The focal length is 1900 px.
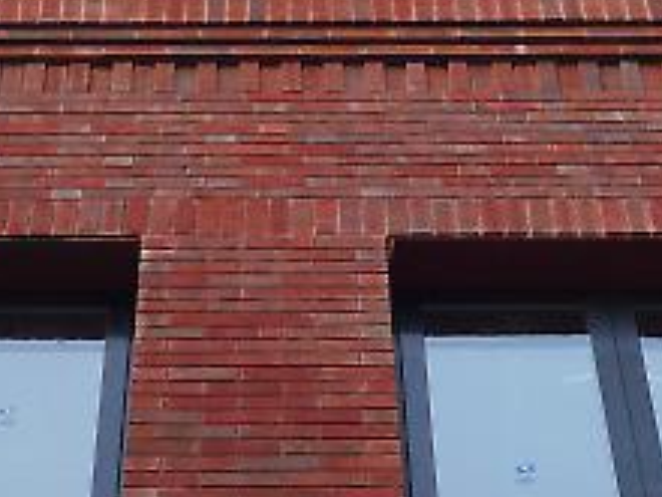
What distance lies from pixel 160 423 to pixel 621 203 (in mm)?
2252

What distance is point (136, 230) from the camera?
7.89 metres

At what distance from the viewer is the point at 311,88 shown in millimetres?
8683

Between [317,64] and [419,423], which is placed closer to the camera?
[419,423]

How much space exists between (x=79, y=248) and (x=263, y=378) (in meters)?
1.13

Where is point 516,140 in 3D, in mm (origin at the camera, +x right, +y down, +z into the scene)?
(815, -477, 8346)

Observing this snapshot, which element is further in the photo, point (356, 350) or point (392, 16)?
point (392, 16)

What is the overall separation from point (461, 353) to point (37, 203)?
1.88m

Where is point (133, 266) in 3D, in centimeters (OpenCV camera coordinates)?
(-82, 7, 792)

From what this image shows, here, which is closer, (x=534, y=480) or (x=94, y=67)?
(x=534, y=480)

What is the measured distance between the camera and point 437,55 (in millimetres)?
8834

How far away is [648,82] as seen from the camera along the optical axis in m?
8.72

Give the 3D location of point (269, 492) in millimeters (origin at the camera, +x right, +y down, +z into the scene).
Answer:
(-218, 865, 6790)

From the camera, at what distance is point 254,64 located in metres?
8.80

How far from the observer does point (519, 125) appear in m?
8.43

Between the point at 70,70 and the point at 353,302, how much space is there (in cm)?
204

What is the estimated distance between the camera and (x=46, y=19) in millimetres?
8918

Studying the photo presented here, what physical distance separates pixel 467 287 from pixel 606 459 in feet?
3.58

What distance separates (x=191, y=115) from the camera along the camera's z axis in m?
8.49

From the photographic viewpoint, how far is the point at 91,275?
7990mm

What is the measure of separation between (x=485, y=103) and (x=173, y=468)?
255 centimetres
